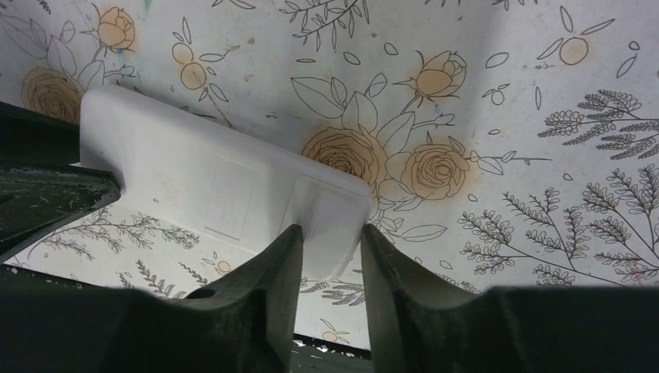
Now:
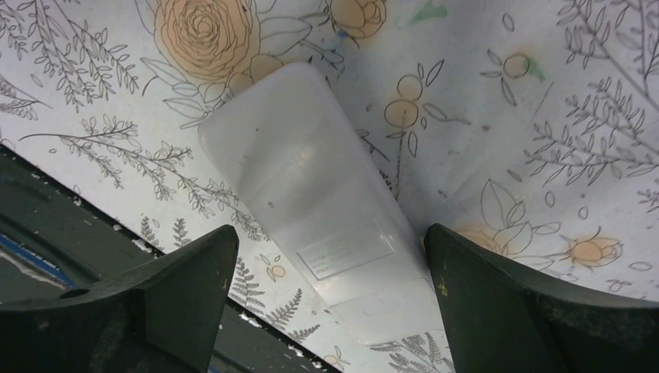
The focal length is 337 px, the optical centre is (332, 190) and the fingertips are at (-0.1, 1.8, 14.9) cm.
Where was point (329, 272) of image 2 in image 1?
[239, 225]
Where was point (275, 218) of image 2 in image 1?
[167, 209]
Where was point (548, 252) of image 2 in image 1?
[400, 107]
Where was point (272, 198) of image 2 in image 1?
[153, 195]
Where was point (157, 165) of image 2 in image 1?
[99, 226]
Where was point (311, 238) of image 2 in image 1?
[200, 206]
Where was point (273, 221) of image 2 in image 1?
[168, 213]
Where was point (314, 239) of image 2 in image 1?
[203, 206]
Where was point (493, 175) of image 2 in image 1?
[290, 72]
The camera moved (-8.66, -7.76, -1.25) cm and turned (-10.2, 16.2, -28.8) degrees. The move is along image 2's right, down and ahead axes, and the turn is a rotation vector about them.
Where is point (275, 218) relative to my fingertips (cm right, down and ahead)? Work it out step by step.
Match in image 1: (167, 209)
Lens distortion: small
With the camera's turn undone = (167, 209) rotated by (10.2, -16.2, 28.8) degrees = (53, 18)
Parallax in x = 53 - 275 = -222 px
Pixels from centre = 53 - 332 = -279 px
Depth = (focal length × move right - pixels from centre × move ahead) / parallax = (337 × (-8.66) - (-279) × (-1.25)) / (-222) = (-2918.42 - 348.75) / (-222) = -3267.17 / (-222) = 14.7 cm
Right of the camera = (x - centre x) × depth / focal length = (275 - 332) × 14.7 / 337 = -2.5 cm
Down from the camera = (y - centre y) × depth / focal length = (218 - 190) × 14.7 / 337 = 1.2 cm
From the fingertips = (right, down, depth) - fingertips = (-2.5, 1.2, 14.7) - (-0.1, 1.8, 14.9) = (-2.4, -0.6, -0.2) cm
Between the fingers? maybe
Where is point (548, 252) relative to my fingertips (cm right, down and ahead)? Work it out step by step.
Match in image 1: (400, 107)
Lens distortion: small
With the camera's turn undone = (400, 107) rotated by (10.2, -16.2, 28.8) degrees = (356, 67)
Parallax in x = 356 - 548 = -192 px
Pixels from centre = 356 - 332 = 24 px
Depth = (focal length × move right - pixels from centre × move ahead) / parallax = (337 × (-8.66) - 24 × (-1.25)) / (-192) = (-2918.42 - (-30)) / (-192) = -2888.42 / (-192) = 15.0 cm
Right of the camera = (x - centre x) × depth / focal length = (548 - 332) × 15.0 / 337 = 9.6 cm
Down from the camera = (y - centre y) × depth / focal length = (252 - 190) × 15.0 / 337 = 2.8 cm
From the fingertips = (right, down, depth) - fingertips = (9.6, 2.8, 15.0) - (-0.1, 1.8, 14.9) = (9.7, 1.0, 0.1) cm
Between the fingers? no
